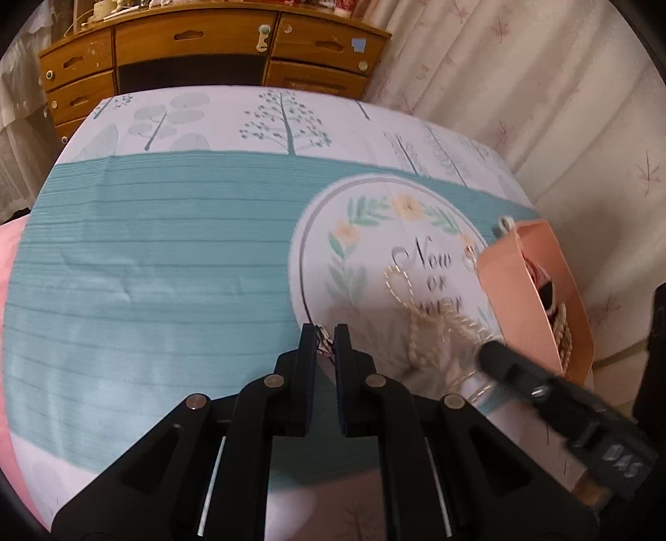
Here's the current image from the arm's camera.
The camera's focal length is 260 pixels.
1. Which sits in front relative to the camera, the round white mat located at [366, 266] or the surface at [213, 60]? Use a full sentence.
Between the round white mat located at [366, 266] and the surface at [213, 60], the one that comes first in depth is the round white mat located at [366, 266].
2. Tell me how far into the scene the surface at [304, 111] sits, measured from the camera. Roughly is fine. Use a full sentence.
Relative to the camera, the surface at [304, 111] sits at a depth of 9 inches.
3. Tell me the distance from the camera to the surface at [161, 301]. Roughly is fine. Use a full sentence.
The depth of the surface at [161, 301] is 5 inches.
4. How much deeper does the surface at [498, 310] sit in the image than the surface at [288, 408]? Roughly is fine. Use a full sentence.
The distance from the camera to the surface at [498, 310] minus the distance to the surface at [288, 408] comes out to 4 inches.
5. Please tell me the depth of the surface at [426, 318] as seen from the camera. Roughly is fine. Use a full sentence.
The surface at [426, 318] sits 6 inches from the camera.
